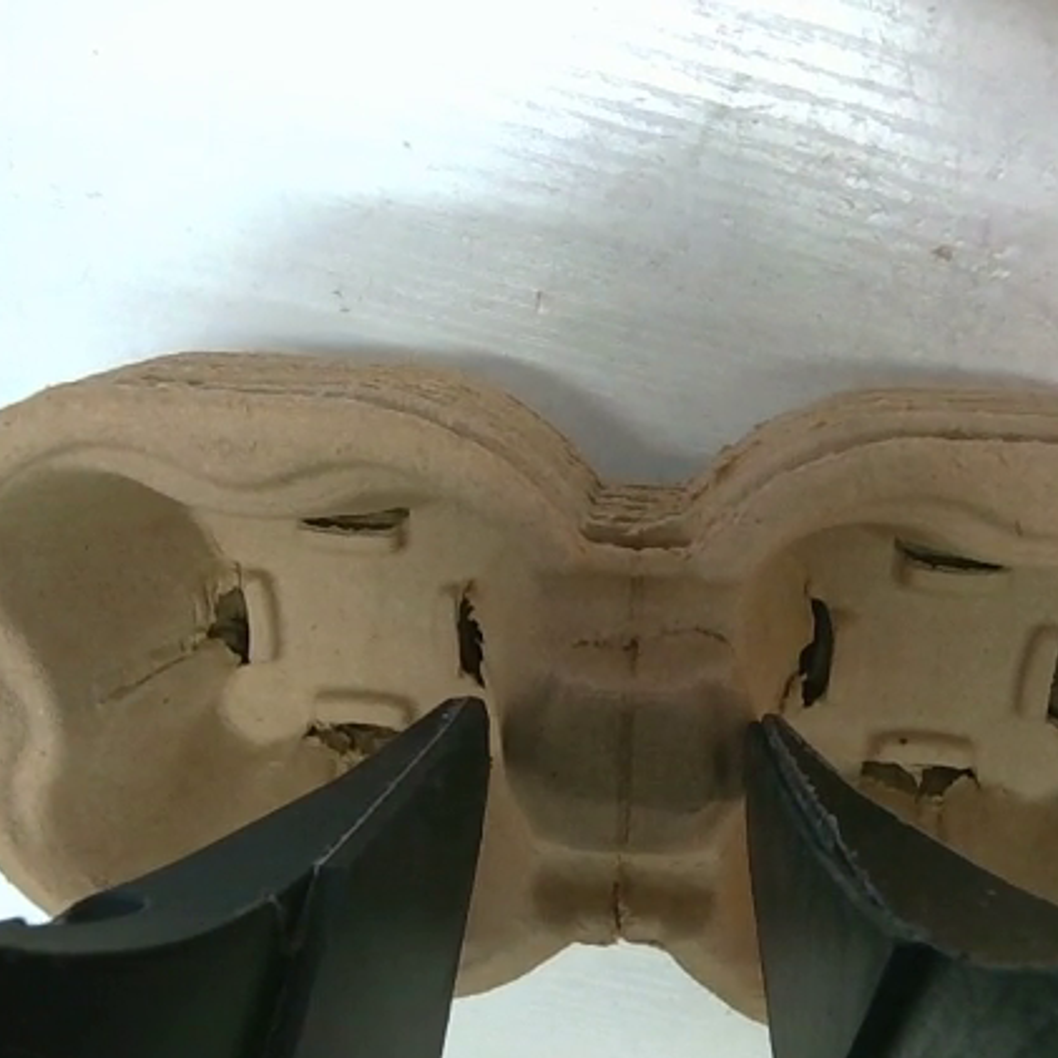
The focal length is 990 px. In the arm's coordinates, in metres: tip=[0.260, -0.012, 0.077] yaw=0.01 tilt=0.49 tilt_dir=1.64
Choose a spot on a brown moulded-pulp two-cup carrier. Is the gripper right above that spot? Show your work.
Brown moulded-pulp two-cup carrier: at (627, 654)
Spot straight below the gripper: (612, 727)
Gap right in the picture ≈ 0.003 m
Gap up in the picture ≈ 0.017 m
Picture right, in the arm's axes = (cos(yaw), sin(yaw)) = (cos(0.01), sin(0.01)) = (1.000, 0.010)
Picture up, in the arm's axes = (-sin(yaw), cos(yaw)) = (-0.010, 1.000)
Move = gap right × picture right + gap up × picture up = 0.003 × (1.000, 0.010) + 0.017 × (-0.010, 1.000) = (0.003, 0.017) m
Goal = tip + move = (0.260, -0.012) + (0.003, 0.017) = (0.263, 0.005) m
Distance to move = √(0.003² + 0.017²) = 0.017 m
Lined up (within 0.02 m)? 0.017 < 0.02, so yes
